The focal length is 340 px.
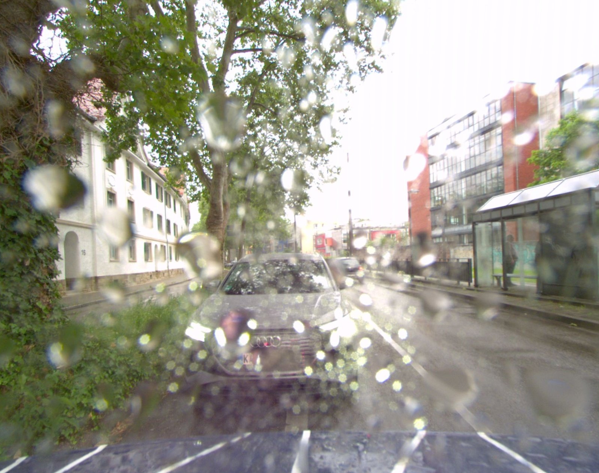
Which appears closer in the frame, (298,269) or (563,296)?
(298,269)

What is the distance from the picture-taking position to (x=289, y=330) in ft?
10.6

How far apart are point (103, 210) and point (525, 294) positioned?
2239 cm

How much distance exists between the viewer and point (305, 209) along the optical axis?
70.7ft

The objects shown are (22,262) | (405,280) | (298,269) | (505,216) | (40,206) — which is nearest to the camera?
(22,262)

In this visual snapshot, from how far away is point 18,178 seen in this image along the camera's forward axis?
3.25 meters

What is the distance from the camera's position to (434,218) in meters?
45.5

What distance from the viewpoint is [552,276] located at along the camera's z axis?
27.9 ft

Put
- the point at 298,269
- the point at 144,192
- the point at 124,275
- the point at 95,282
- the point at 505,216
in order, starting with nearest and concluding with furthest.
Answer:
the point at 298,269, the point at 505,216, the point at 95,282, the point at 124,275, the point at 144,192

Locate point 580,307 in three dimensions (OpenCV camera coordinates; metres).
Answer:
(6.54, 1.65, 7.65)

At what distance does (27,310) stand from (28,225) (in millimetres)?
822

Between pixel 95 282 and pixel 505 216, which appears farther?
pixel 95 282

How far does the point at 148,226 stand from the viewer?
99.8 feet

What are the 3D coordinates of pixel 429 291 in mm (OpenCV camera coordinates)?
(5270, 2236, 13546)

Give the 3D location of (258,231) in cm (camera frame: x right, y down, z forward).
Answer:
(-562, -52, 4742)

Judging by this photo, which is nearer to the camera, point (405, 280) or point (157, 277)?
point (405, 280)

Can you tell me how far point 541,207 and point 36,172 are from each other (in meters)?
10.5

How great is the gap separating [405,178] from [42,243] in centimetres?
5200

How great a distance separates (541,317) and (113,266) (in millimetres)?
22832

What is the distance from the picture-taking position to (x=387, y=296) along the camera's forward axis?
42.9ft

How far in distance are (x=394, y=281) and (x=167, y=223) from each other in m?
27.0

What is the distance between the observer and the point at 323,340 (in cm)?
314

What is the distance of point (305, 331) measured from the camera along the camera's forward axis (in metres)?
3.23
